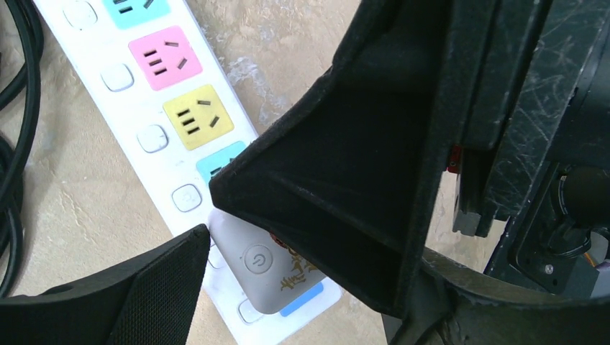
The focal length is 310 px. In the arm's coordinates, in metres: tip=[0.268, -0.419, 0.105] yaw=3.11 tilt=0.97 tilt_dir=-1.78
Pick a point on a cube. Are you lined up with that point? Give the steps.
Cube: pixel (262, 270)
Spot straight below the gripper: (293, 225)
Offset right in the image ≈ -0.013 m
Offset up in the image ≈ -0.020 m
Image right, in the arm's axes = (cos(yaw), sin(yaw)) = (cos(3.11), sin(3.11)) = (-1.000, 0.032)
Image up, in the arm's axes = (-sin(yaw), cos(yaw)) = (-0.032, -1.000)
Move = offset right × image right + offset up × image up = -0.013 × (-1.000, 0.032) + (-0.020) × (-0.032, -1.000) = (0.014, 0.020) m
New position = tip + move = (0.268, -0.419) + (0.014, 0.020) = (0.282, -0.399) m
Length of the move = √(0.014² + 0.020²) = 0.024 m
Lined up (within 0.02 m)? 0.024 ≥ 0.02, so no
